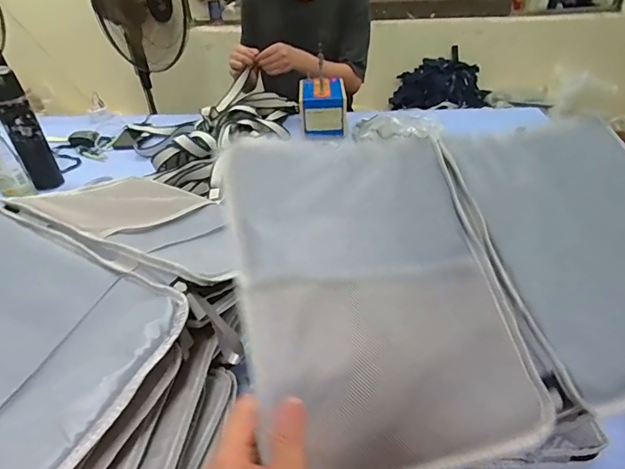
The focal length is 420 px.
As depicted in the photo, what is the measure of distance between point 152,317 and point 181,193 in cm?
28.9

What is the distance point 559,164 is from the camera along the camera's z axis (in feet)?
1.35

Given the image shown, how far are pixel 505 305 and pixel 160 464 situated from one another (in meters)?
0.34

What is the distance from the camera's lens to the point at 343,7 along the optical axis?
4.695 ft

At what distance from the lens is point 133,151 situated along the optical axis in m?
1.22

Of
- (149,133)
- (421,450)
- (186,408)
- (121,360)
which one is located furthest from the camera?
(149,133)

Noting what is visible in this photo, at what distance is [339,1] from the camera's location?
1425 mm

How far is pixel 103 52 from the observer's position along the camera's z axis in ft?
7.32

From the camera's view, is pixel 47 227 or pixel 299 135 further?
pixel 299 135

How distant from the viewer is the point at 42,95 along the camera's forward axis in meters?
2.27

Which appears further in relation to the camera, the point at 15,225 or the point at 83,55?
the point at 83,55

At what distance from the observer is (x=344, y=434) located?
280 mm

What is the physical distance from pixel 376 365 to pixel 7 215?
412mm

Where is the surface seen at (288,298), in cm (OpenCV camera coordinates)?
(-1.6, 4.7, 30.1)

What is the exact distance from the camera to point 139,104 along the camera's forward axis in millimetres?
2257

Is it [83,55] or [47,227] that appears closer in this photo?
[47,227]

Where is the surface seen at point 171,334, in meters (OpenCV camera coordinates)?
(-0.123, 0.089, 0.364)

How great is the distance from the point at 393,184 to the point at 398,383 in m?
0.17

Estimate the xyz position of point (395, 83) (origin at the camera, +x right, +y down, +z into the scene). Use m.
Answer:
(0.448, -0.799, 2.290)

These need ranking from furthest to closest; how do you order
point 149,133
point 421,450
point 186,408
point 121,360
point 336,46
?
1. point 336,46
2. point 149,133
3. point 186,408
4. point 121,360
5. point 421,450

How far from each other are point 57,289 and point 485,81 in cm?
246.1

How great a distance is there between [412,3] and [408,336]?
2.37 meters

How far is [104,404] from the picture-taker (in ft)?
1.08
